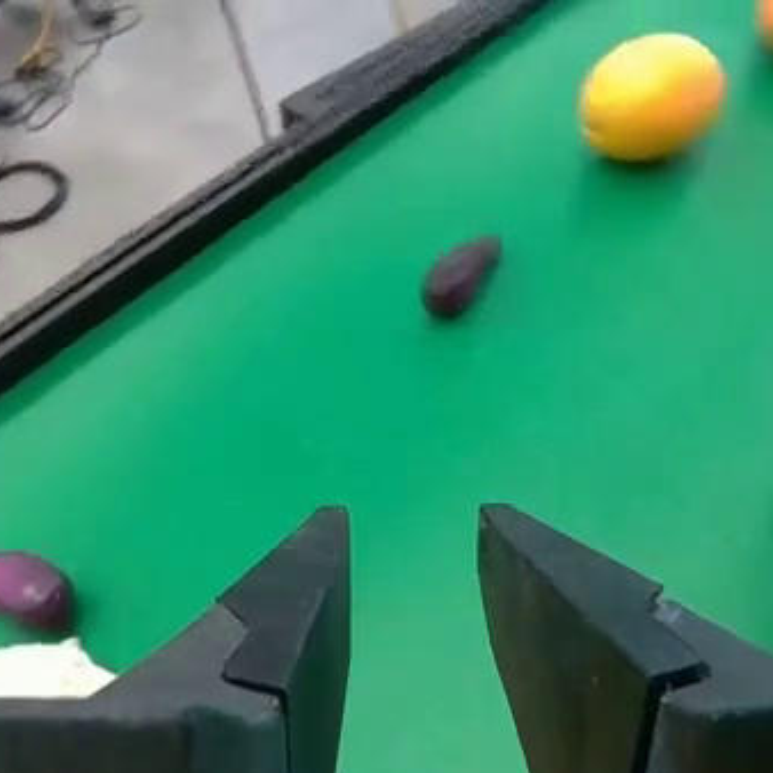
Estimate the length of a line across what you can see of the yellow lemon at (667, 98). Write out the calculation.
True span ~ 7.1 cm
Opposite edges: (579, 98), (721, 98)
Apparent span = 721 - 579 = 142 px
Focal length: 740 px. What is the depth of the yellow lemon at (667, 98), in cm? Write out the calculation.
Distance from the camera = focal length * true span / apparent span = 740 * 7.1 / 142 = 37.0 cm
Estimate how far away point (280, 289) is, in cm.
37.7
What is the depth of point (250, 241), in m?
0.403
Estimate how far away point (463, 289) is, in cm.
34.2
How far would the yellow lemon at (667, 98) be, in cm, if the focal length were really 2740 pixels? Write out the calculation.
Distance from the camera = focal length * true span / apparent span = 2740 * 7.1 / 142 = 137.0 cm
